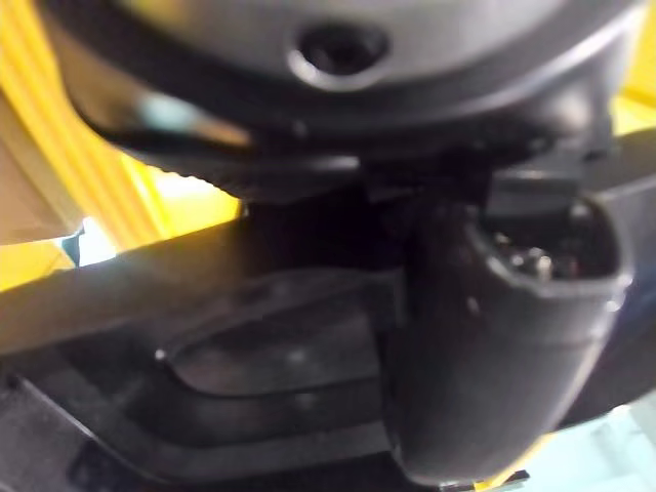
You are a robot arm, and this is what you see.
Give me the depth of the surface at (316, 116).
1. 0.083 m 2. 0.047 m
2.
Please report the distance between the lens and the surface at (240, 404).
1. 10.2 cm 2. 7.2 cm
1.
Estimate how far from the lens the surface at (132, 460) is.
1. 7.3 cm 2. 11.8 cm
2.
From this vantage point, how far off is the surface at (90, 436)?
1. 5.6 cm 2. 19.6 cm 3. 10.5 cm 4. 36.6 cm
3.
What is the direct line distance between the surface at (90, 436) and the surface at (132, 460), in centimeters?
2.1 cm
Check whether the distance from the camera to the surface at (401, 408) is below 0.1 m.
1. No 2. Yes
2.
